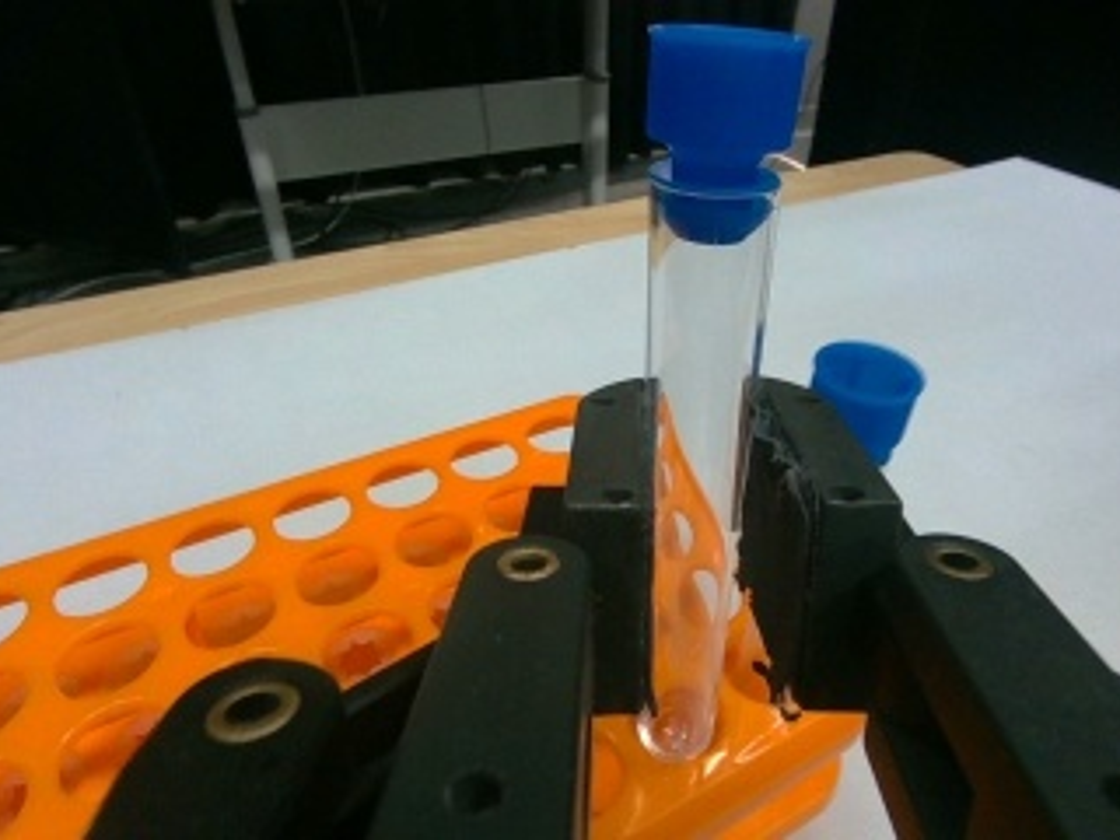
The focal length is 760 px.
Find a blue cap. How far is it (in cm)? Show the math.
Location: (726, 106)
Opposite edges: (649, 112), (796, 112)
Span in the image = 796 - 649 = 147 px
Physical span: about 1.2 cm
Depth = focal length * physical span / span in the image = 760 * 1.2 / 147 = 6.2 cm
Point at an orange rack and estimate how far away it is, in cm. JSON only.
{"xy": [239, 614], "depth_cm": 16.4}
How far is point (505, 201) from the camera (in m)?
2.169
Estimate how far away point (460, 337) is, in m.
0.348
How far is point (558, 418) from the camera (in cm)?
22.0
